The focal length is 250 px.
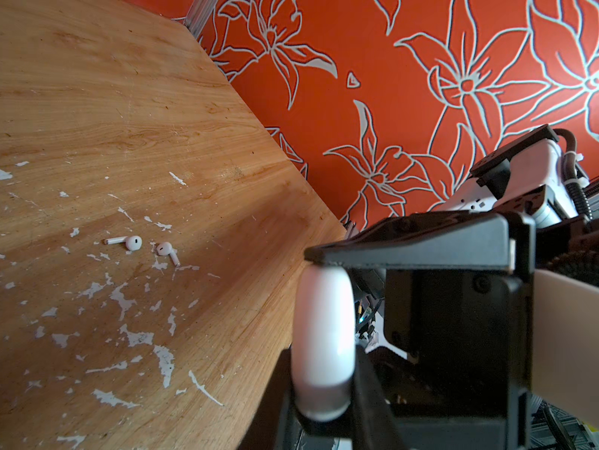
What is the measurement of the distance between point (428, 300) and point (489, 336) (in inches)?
1.26

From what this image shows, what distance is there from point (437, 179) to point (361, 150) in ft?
0.74

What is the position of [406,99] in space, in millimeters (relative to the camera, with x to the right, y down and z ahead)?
(283, -310, 636)

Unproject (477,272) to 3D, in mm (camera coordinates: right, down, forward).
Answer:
(80, 20, 108)

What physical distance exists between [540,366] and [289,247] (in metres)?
0.43

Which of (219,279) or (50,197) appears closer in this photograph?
(50,197)

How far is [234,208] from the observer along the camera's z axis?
18.31 inches

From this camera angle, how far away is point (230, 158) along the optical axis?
0.54m

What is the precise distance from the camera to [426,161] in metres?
0.67

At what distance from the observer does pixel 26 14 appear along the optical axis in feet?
1.24

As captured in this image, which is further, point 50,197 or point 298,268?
point 298,268

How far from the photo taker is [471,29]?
53.7 centimetres

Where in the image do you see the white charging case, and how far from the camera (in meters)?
(322,331), 0.074 meters

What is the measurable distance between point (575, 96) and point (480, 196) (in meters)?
0.42

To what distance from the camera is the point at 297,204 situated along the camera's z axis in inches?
24.72

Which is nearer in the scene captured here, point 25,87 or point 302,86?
point 25,87

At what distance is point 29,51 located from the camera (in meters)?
0.35

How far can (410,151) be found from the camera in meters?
0.68
